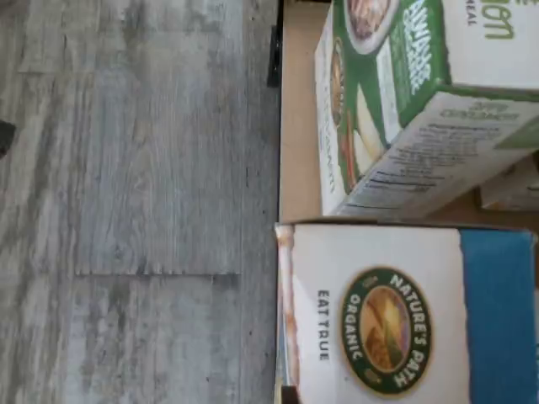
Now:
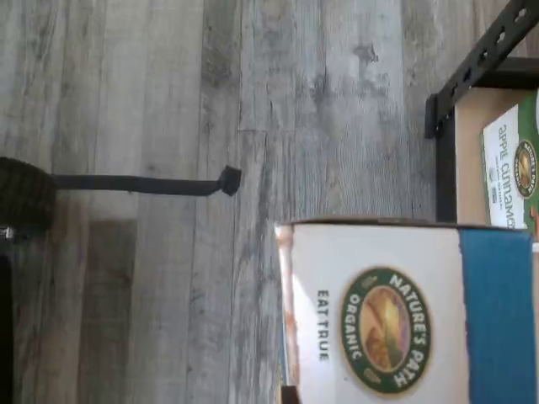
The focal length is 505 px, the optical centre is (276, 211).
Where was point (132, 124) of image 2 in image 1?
out of view
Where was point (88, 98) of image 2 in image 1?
out of view
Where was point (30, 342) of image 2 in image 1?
out of view
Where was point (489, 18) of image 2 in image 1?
out of view
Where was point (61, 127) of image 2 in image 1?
out of view
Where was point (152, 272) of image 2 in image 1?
out of view
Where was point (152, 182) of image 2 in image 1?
out of view
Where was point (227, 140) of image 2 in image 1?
[1, 85]
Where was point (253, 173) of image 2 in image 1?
[31, 129]
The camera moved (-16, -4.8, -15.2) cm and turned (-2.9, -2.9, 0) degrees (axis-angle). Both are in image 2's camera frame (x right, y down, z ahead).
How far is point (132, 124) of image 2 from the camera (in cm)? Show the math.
Same point in image 1: out of view, so can't triangulate
Depth ≈ 61.3 cm
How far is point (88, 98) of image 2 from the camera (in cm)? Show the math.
Same point in image 1: out of view, so can't triangulate
Depth ≈ 62.1 cm
